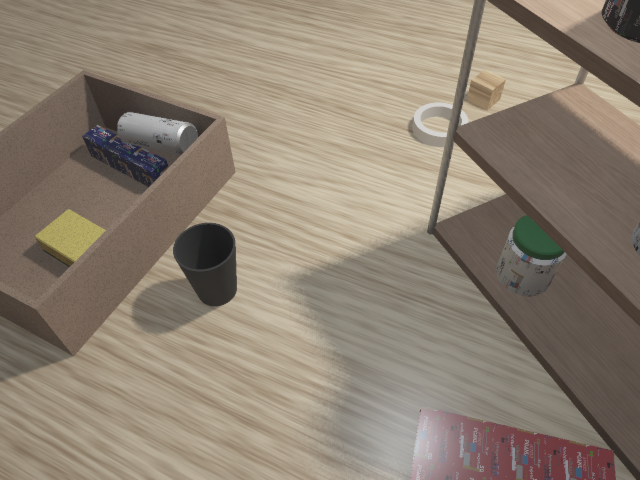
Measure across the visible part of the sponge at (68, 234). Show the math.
True size ≈ 7.3 cm
Endpoints: (49, 254), (84, 219)
Size in the image = √((84 − 49)² + (254 − 219)²) = 49 px
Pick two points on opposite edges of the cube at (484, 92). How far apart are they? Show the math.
True size ≈ 6.8 cm
Endpoints: (478, 106), (493, 73)
Size in the image = √((493 − 478)² + (106 − 73)²) = 36 px
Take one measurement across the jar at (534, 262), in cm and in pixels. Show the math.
True size ≈ 7.3 cm
Endpoints: (505, 246), (555, 273)
Size in the image = √((555 − 505)² + (273 − 246)²) = 57 px
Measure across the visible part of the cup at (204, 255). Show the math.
True size ≈ 11.6 cm
Endpoints: (203, 223), (206, 304)
Size in the image = √((206 − 203)² + (304 − 223)²) = 81 px
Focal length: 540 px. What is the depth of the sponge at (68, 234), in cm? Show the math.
Depth = focal length × true size / size in the image = 540 × 7.3 / 49 = 80.4 cm
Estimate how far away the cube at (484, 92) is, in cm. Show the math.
Depth = focal length × true size / size in the image = 540 × 6.8 / 36 = 102.0 cm
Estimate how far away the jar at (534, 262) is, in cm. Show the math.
Depth = focal length × true size / size in the image = 540 × 7.3 / 57 = 69.2 cm
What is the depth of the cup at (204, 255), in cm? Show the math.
Depth = focal length × true size / size in the image = 540 × 11.6 / 81 = 77.3 cm
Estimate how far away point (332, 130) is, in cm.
102.2
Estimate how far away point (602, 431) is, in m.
0.646
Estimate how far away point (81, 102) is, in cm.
96.5
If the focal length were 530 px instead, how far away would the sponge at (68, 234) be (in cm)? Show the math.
Depth = focal length × true size / size in the image = 530 × 7.3 / 49 = 79.0 cm
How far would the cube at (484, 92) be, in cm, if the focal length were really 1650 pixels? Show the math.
Depth = focal length × true size / size in the image = 1650 × 6.8 / 36 = 311.7 cm
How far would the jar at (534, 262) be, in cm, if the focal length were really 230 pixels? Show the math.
Depth = focal length × true size / size in the image = 230 × 7.3 / 57 = 29.5 cm
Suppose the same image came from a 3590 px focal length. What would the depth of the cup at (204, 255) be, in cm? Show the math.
Depth = focal length × true size / size in the image = 3590 × 11.6 / 81 = 514.1 cm
